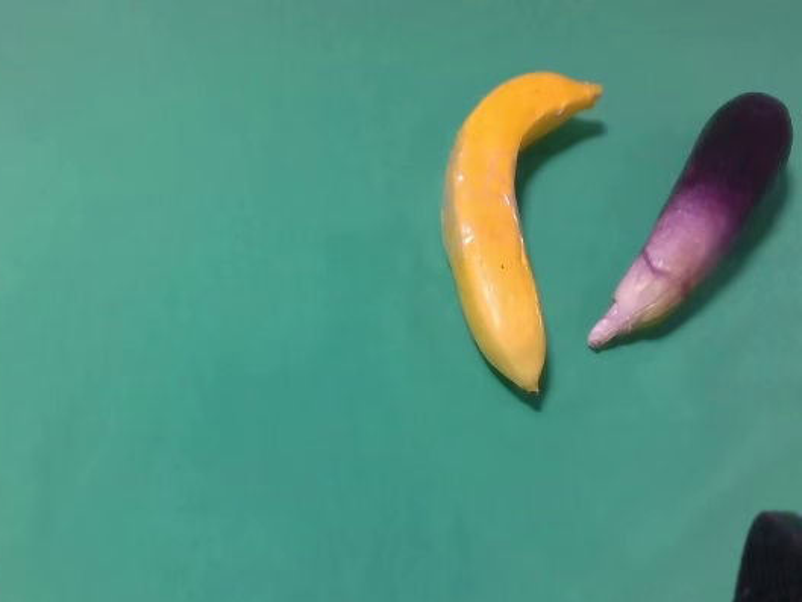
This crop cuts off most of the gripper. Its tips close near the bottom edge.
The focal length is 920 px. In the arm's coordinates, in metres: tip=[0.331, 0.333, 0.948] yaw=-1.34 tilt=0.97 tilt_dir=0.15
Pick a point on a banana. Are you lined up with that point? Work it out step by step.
Banana: pixel (531, 105)
Spot straight below the gripper: below the image
Gap right in the image: about 0.120 m
Gap up in the image: about 0.308 m
Image right, in the arm's axes = (cos(yaw), sin(yaw)) = (cos(-1.34), sin(-1.34)) = (0.229, -0.973)
Image up, in the arm's axes = (-sin(yaw), cos(yaw)) = (0.973, 0.229)
Move = gap right * image right + gap up * image up = 0.120 * (0.229, -0.973) + 0.308 * (0.973, 0.229) = (0.327, -0.046) m
Target = tip + move = (0.331, 0.333) + (0.327, -0.046) = (0.658, 0.287) m
Distance to move = sqrt(0.327^2 + (-0.046)^2) = 0.330 m
Lined up (within 0.02 m)? 0.330 >= 0.02, so no
